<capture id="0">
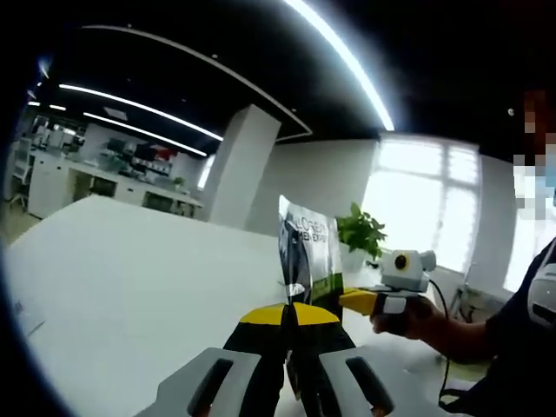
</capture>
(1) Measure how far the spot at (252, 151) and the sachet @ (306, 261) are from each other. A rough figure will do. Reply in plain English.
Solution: The direct distance between the spot at (252, 151) and the sachet @ (306, 261) works out to 3.0 m.
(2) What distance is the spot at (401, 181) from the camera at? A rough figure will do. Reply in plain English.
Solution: In this image, the depth of the spot at (401, 181) is roughly 2.2 m.
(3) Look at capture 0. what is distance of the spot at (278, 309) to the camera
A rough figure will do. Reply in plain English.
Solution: The spot at (278, 309) appears at a camera distance of 0.1 m.
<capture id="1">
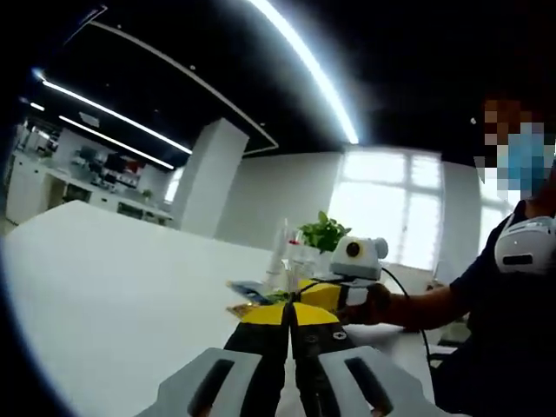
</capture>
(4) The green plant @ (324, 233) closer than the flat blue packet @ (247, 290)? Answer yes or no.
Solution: no
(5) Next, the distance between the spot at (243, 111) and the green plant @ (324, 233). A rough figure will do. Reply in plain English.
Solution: Between the spot at (243, 111) and the green plant @ (324, 233), the distance is 2.4 m.
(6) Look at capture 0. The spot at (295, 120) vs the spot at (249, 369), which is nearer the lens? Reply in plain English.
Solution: Depth-wise, of the spot at (295, 120) and the spot at (249, 369), the nearer is the spot at (249, 369).
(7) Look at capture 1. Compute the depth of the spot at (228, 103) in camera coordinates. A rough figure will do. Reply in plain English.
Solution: The image puts the spot at (228, 103) at a depth of 2.3 m.
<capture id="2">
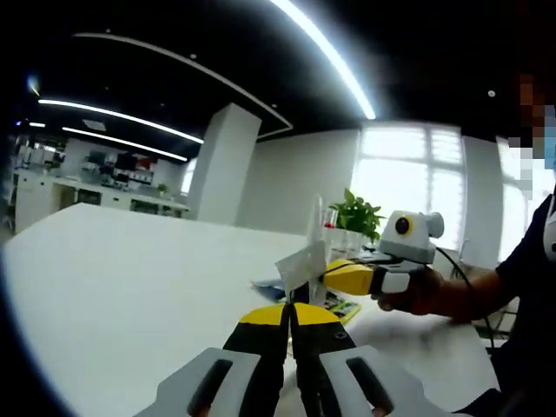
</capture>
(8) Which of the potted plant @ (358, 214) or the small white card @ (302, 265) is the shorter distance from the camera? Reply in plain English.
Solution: Comparing how far the potted plant @ (358, 214) and the small white card @ (302, 265) are from the camera, the nearer is the small white card.
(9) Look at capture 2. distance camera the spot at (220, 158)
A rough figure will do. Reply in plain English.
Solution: Relative to the camera, the spot at (220, 158) sits at a depth of 2.5 m.
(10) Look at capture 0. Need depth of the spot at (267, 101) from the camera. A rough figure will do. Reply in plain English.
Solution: The distance between the camera and the spot at (267, 101) comes out to 2.7 m.
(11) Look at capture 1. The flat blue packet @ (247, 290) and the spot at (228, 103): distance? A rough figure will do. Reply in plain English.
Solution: distance from the flat blue packet @ (247, 290) to the spot at (228, 103) is roughly 2.8 m
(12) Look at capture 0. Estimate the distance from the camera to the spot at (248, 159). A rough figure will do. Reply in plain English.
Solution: The estimated depth of the spot at (248, 159) from the camera is 2.8 m.
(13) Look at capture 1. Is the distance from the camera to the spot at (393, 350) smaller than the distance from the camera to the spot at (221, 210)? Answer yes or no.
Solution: yes
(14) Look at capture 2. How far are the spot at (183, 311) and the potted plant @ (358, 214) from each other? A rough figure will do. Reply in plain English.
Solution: Straight-line distance, the spot at (183, 311) to the potted plant @ (358, 214): 1.0 m.
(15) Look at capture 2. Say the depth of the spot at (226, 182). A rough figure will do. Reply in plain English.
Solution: The spot at (226, 182) is at a depth of 2.7 m.
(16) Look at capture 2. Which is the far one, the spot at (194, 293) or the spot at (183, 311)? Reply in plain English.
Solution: As for the spot at (194, 293) and the spot at (183, 311), the farther away is the spot at (194, 293).
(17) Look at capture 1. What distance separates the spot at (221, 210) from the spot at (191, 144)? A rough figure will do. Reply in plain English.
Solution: The spot at (221, 210) and the spot at (191, 144) sit about 2.4 m from each other.
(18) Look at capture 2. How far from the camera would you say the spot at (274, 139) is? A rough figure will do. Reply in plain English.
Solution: The image puts the spot at (274, 139) at a depth of 3.8 m.
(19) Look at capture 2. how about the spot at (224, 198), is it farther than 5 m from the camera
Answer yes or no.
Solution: no
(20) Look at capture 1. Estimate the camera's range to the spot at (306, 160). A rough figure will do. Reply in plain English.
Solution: The spot at (306, 160) is at a depth of 3.2 m.
